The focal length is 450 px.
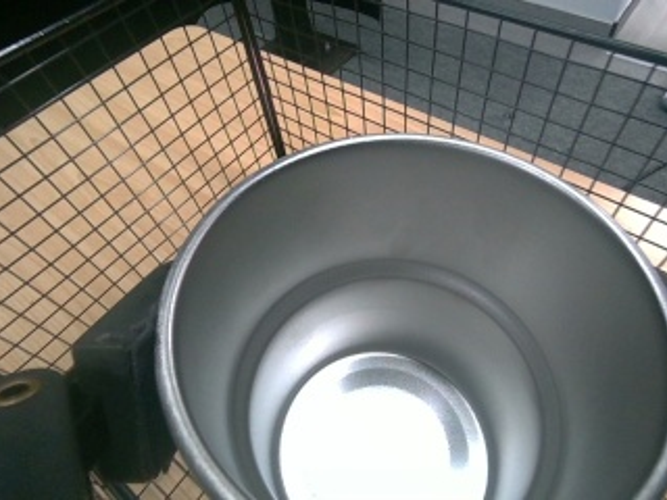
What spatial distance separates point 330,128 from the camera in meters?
0.371

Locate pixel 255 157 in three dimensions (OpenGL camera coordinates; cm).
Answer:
(-6.1, 7.3, -36.2)

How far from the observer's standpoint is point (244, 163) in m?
0.361

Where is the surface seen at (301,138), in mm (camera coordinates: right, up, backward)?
(-26, 91, -370)

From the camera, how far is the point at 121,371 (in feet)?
0.213

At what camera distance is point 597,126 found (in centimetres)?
112.5

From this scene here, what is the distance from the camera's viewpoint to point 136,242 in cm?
29.8

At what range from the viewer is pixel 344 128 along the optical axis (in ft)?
1.219

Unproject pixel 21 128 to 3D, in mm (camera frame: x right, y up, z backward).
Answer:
(-279, 109, -421)

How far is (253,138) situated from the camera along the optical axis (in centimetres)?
37.7

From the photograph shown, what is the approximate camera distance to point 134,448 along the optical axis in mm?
68

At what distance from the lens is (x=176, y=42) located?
48.8 centimetres
